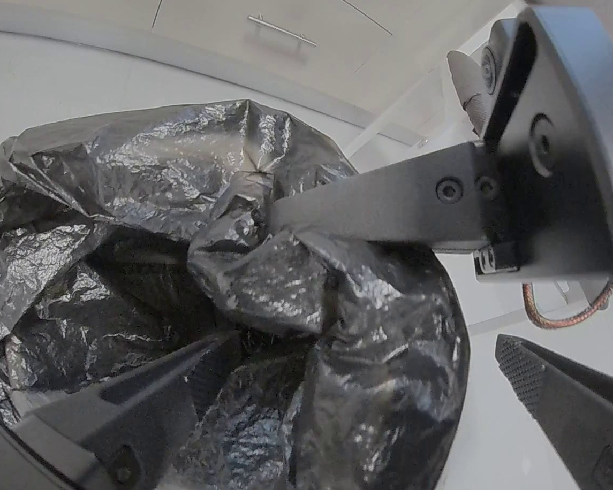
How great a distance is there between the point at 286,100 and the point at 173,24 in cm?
36.9

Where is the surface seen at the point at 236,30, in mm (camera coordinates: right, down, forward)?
(-152, -397, 433)

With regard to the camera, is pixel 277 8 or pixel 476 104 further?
pixel 277 8

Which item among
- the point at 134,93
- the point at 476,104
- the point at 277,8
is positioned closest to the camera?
the point at 476,104

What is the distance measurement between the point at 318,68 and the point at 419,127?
489mm

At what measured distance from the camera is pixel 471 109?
181mm

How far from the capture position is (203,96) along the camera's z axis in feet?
1.826

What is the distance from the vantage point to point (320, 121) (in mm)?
764

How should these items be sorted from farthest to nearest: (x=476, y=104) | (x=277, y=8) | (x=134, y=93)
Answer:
(x=134, y=93) > (x=277, y=8) > (x=476, y=104)

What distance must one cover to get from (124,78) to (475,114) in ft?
2.030

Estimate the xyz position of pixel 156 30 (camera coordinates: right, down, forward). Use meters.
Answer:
(-0.295, -0.371, 0.393)

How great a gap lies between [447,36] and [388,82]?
197 mm

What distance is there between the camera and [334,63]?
549mm

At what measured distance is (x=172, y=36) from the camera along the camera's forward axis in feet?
1.366

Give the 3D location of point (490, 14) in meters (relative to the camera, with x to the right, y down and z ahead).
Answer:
(0.412, -0.536, 0.412)

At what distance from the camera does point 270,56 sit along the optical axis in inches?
20.00

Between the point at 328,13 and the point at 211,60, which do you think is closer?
the point at 328,13

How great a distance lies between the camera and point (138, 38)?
423 millimetres

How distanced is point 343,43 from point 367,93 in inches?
7.44

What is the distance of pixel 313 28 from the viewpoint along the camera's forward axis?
0.451m

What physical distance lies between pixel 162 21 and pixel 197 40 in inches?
3.06

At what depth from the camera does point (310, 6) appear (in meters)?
0.404
